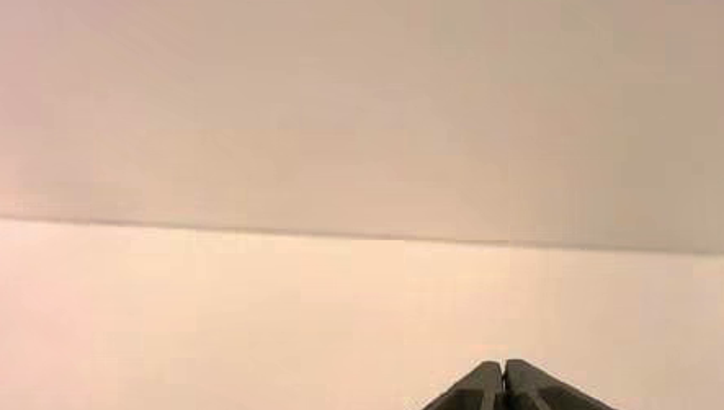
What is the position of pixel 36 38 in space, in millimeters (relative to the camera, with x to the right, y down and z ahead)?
(-287, -148, 686)

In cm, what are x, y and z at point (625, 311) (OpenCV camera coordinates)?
(23.0, 9.2, 57.7)

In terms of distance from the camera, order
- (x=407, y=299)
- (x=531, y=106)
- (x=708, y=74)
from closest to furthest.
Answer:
(x=708, y=74) < (x=531, y=106) < (x=407, y=299)

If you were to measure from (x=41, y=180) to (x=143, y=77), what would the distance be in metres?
0.210

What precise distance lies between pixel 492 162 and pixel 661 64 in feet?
0.543

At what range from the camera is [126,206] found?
2.594 ft

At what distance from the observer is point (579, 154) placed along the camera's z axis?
0.584 metres

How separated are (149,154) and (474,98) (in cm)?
33.9

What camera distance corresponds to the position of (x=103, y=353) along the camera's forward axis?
0.660 meters

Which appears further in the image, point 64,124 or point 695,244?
point 64,124

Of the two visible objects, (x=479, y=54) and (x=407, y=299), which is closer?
(x=479, y=54)

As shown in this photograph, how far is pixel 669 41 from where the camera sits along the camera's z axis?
506mm

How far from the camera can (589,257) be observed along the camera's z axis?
25.16 inches

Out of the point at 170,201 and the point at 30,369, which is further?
the point at 170,201

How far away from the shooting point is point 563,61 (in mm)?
541

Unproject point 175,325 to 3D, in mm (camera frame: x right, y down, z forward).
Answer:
(-169, 114, 670)

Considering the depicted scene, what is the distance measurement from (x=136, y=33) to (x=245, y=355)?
295 mm

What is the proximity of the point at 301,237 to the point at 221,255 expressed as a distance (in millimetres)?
83

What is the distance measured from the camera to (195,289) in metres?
0.707

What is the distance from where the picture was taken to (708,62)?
505 millimetres

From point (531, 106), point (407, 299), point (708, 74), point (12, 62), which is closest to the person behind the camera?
point (708, 74)

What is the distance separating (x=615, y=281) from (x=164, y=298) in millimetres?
431

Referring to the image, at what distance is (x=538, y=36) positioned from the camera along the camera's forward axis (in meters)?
0.536
